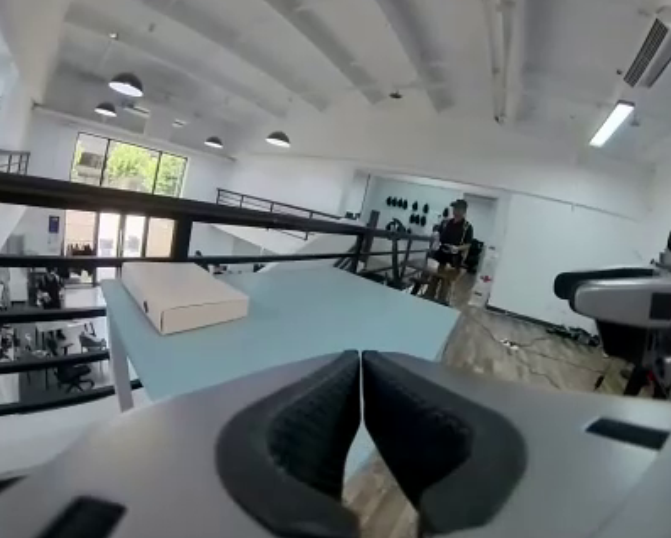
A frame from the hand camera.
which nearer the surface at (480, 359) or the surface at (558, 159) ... The surface at (480, 359).
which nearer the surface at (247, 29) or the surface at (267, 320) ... The surface at (267, 320).
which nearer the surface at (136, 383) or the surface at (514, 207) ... The surface at (136, 383).
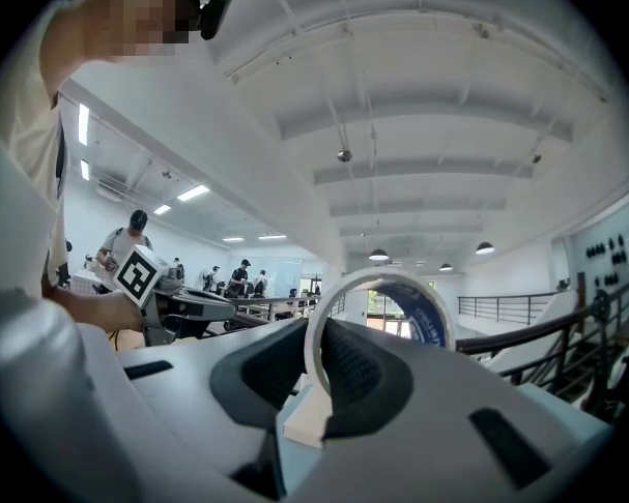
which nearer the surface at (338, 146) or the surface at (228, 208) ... The surface at (338, 146).
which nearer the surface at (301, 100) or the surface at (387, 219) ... The surface at (301, 100).
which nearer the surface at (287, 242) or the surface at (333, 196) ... The surface at (333, 196).
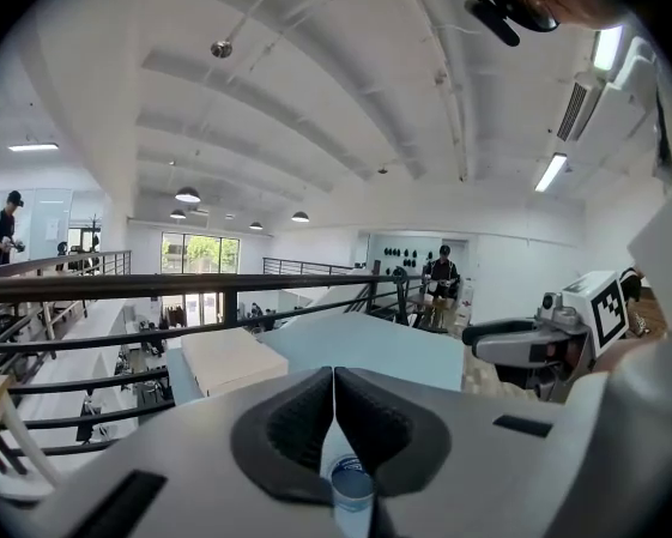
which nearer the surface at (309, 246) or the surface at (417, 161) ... The surface at (417, 161).
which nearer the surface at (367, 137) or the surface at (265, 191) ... The surface at (367, 137).
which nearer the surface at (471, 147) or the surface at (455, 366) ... The surface at (455, 366).
